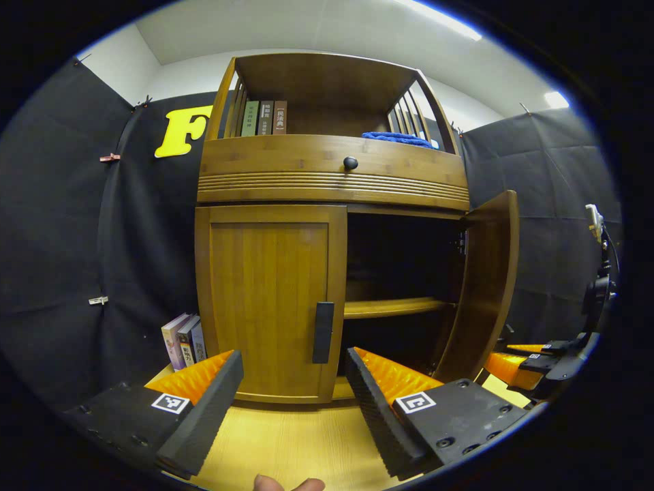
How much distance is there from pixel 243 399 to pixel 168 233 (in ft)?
2.424

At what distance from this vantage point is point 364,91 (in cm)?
61.0

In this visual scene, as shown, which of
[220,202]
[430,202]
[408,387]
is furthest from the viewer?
[430,202]

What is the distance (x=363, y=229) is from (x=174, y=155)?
2.771 feet

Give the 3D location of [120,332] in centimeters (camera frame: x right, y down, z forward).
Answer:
(-93.5, 46.7, 58.1)

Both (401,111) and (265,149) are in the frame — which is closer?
(265,149)

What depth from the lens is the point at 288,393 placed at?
399mm

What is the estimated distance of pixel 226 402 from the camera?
0.279ft

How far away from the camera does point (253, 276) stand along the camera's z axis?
36.9cm

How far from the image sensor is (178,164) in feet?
2.261

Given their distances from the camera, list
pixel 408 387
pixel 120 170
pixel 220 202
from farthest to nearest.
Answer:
pixel 120 170 → pixel 220 202 → pixel 408 387

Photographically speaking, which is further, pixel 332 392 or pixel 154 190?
pixel 154 190

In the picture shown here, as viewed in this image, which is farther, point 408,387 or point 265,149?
point 265,149

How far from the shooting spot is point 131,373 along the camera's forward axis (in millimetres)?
567

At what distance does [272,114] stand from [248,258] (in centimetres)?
54.3

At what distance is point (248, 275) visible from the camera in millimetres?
368

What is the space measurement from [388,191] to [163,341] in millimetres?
1124

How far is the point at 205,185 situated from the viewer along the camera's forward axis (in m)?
0.344

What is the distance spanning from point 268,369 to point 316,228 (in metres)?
0.352

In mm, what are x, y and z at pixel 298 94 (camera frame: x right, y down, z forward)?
(-80, -644, 629)

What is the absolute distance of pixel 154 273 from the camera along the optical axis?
0.693 m

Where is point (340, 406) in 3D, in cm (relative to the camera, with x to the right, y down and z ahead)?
(6.2, 51.2, 45.9)

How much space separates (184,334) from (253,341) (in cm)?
26.6
